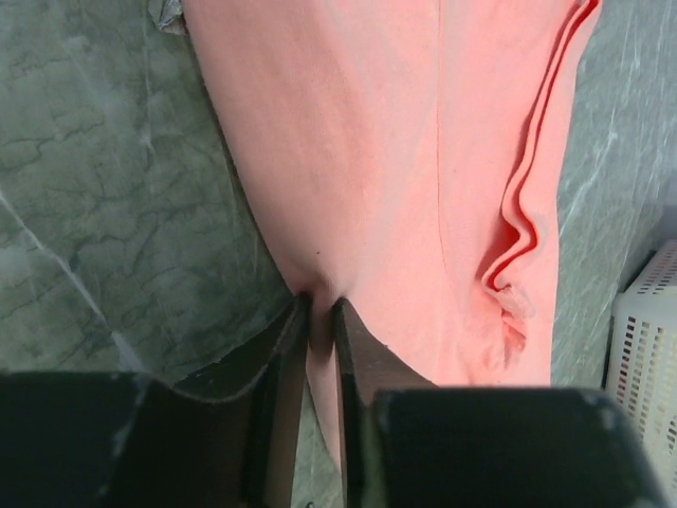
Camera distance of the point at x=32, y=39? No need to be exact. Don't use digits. Eighty-eight millimetres.
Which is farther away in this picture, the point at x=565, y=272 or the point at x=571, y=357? The point at x=571, y=357.
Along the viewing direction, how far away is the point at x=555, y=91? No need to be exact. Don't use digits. Two hundred thirty-three millimetres.
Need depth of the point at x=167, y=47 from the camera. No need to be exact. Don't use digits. One hundred six millimetres.
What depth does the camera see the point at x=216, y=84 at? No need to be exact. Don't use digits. One hundred twelve millimetres.
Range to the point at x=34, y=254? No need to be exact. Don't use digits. Ninety-six millimetres.
